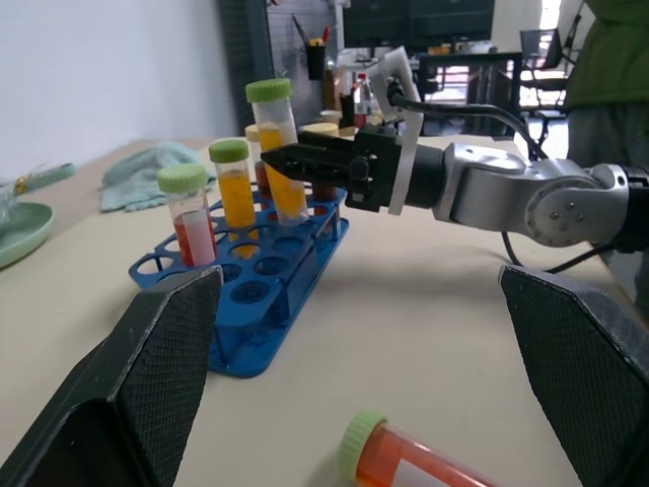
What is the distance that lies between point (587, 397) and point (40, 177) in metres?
0.559

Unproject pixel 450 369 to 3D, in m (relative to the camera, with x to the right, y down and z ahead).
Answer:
(0.081, 0.079, 0.258)

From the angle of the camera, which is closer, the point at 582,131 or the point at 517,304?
the point at 517,304

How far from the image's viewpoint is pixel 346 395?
0.808ft

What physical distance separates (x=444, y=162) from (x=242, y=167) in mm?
168

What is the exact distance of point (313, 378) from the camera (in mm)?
260

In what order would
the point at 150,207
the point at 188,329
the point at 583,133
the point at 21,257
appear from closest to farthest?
the point at 188,329, the point at 21,257, the point at 150,207, the point at 583,133

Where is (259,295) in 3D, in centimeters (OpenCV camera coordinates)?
(-4.6, 3.4, 28.4)

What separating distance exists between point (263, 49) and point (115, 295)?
1.039m

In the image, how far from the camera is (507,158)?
0.293 metres

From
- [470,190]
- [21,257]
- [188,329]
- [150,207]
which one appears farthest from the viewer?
[150,207]

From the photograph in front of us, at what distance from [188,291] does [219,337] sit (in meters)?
0.185

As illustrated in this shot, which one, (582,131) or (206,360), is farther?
(582,131)

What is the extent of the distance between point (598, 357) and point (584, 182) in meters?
0.251

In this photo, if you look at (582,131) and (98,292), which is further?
(582,131)

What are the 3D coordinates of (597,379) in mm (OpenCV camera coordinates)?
(46, 22, 67)

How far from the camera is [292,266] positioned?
30.3 cm

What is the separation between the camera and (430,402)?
23.7 cm

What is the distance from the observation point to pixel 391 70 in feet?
0.900

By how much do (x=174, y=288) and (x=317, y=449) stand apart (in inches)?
6.82

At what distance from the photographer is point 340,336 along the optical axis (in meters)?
0.295

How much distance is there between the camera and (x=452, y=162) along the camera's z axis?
0.287 meters

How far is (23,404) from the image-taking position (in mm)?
257
